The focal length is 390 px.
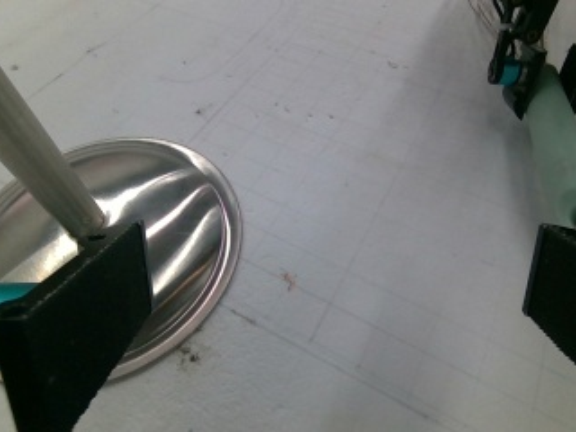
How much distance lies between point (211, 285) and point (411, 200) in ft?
0.395

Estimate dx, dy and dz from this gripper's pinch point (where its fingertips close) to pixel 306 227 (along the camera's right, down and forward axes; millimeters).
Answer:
(-2, -1, 102)

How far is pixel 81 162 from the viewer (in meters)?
0.238

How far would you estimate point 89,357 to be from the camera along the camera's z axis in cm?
6.8

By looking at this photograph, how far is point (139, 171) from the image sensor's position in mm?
233

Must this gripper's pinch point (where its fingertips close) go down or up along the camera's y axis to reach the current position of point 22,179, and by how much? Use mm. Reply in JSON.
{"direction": "up", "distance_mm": 22}

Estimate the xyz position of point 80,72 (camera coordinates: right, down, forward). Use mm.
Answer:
(-155, -107, 293)

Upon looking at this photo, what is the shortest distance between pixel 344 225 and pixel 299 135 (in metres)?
0.073

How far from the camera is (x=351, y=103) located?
0.269 m

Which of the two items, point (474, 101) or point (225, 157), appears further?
point (474, 101)

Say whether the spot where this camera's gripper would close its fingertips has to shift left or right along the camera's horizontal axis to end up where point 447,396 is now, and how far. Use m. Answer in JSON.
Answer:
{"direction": "right", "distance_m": 0.056}

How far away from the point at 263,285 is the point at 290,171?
2.93 inches

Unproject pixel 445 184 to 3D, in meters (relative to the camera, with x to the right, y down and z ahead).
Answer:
(0.094, -0.019, 0.229)

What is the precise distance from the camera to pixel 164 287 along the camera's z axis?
193mm

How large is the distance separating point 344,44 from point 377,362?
0.241 metres

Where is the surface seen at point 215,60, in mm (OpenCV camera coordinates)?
(-55, -119, 299)

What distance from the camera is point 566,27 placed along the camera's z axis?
0.315m

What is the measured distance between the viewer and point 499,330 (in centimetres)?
18.1

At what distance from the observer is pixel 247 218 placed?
21.9 centimetres

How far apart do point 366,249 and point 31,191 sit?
0.512 feet

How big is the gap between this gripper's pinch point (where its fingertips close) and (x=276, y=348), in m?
0.088

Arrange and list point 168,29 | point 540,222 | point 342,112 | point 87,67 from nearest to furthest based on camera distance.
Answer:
point 540,222
point 342,112
point 87,67
point 168,29

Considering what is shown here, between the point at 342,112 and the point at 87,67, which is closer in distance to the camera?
the point at 342,112

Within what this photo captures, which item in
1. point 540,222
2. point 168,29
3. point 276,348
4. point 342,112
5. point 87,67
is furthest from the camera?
point 168,29

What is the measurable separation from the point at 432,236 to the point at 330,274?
61 mm

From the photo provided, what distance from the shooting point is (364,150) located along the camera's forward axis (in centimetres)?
24.5

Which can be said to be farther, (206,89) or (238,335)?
(206,89)
